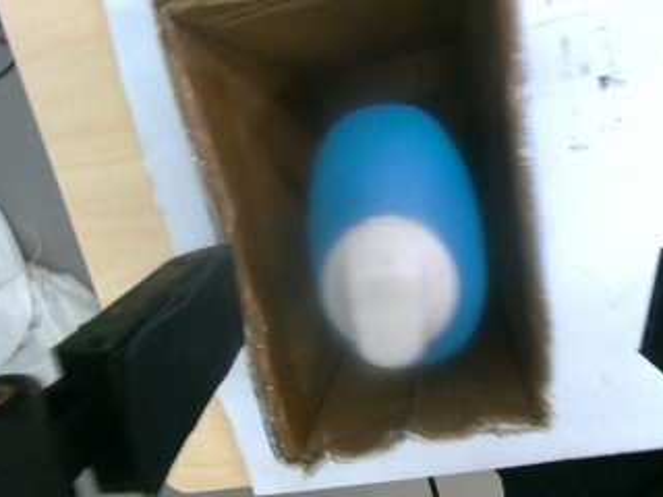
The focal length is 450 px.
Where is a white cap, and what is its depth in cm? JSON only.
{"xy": [390, 297], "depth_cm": 12.6}
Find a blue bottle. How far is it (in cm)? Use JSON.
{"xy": [398, 187], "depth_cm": 13.1}
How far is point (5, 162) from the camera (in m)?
1.028
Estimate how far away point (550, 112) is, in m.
0.277
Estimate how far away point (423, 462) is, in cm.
33.3
